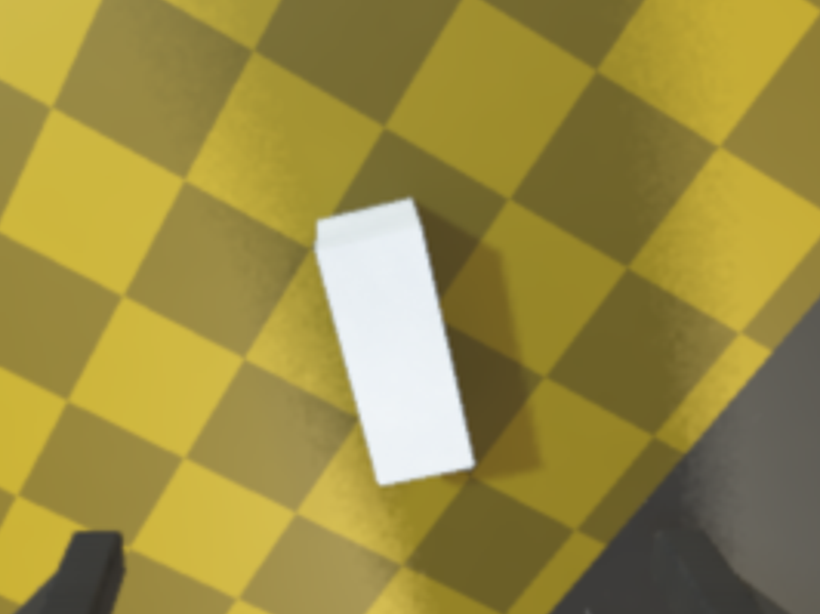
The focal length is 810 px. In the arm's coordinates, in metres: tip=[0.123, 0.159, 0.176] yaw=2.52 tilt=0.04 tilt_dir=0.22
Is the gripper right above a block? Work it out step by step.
Block: at (393, 340)
Going straight down, the gripper lands at: (363, 283)
Error right in the picture ≈ 0.008 m
Error up in the picture ≈ -0.014 m
Picture right, in the arm's axes = (cos(yaw), sin(yaw)) = (cos(2.52), sin(2.52)) = (-0.813, 0.582)
Picture up, in the arm's axes = (-sin(yaw), cos(yaw)) = (-0.582, -0.813)
Move = error right · picture right + error up · picture up = 0.008 · (-0.813, 0.582) + (-0.014) · (-0.582, -0.813) = (0.002, 0.016) m
New position = tip + move = (0.123, 0.159) + (0.002, 0.016) = (0.125, 0.175) m
Distance to move = √(0.002² + 0.016²) = 0.016 m
Lined up (within 0.02 m)? 0.016 < 0.02, so yes
